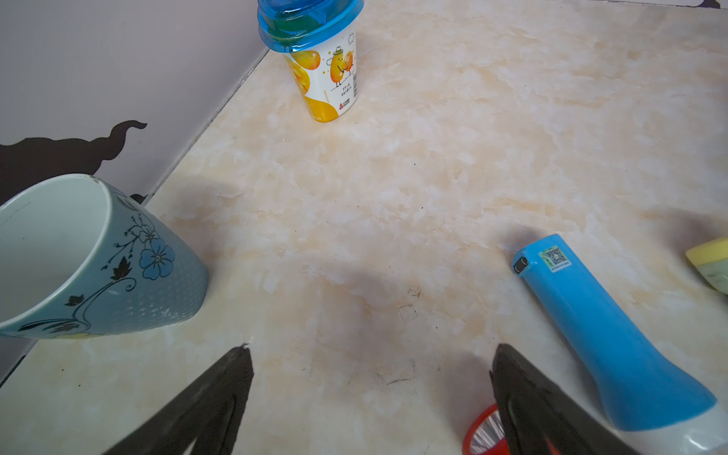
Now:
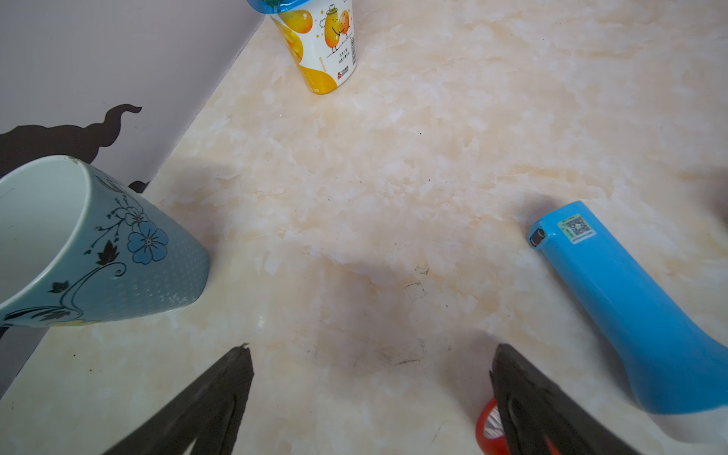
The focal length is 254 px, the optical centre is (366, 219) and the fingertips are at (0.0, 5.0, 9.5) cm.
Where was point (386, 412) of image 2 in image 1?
[378, 430]
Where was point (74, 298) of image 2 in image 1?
[85, 312]
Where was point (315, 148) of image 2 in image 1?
[316, 172]
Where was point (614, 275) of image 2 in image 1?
[587, 302]
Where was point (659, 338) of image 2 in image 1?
[626, 361]
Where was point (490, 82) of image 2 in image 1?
[478, 121]
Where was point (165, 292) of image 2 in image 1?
[167, 307]
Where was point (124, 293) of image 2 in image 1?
[131, 307]
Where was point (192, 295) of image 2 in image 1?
[190, 311]
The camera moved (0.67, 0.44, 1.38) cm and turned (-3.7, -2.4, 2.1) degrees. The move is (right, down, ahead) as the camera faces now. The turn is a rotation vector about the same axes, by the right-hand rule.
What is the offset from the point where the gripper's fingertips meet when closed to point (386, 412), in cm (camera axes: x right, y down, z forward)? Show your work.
Same point in image 1: (378, 430)
Lens distortion: small
Corrected for the turn = (378, 430) rotated by (3.7, 2.4, -2.1) degrees = (395, 404)
Parallax in x = 395 - 386 = 9 px, too small to triangulate
Depth ~ 15.9 cm
Right of the camera ~ 1.3 cm
Down from the camera ~ 11.3 cm
Offset = (right, down, depth) - fingertips = (1.3, 11.3, 15.9) - (0.0, 5.0, 9.5) = (1.3, 6.3, 6.4) cm
If I closed now, would that point be between the fingertips? no
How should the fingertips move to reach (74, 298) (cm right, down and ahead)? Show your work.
Same point in image 1: (85, 312)
Lens distortion: small
Corrected for the turn = (85, 312) rotated by (3.7, 2.4, -2.1) degrees = (116, 300)
Parallax in x = 116 - 74 = 42 px
Pixels from centre = 116 - 366 = -250 px
Depth = (focal length * move right - pixels from centre * move ahead) / parallax = (254 * 0.67 - (-250) * 1.38) / 42 = (170.18 - (-345)) / 42 = 515.18 / 42 = 12.3 cm
Right of the camera ~ -14.2 cm
Down from the camera ~ 3.6 cm
Offset = (right, down, depth) - fingertips = (-14.2, 3.6, 12.3) - (0.0, 5.0, 9.5) = (-14.2, -1.4, 2.8) cm
If I closed now, would that point be between the fingertips? no
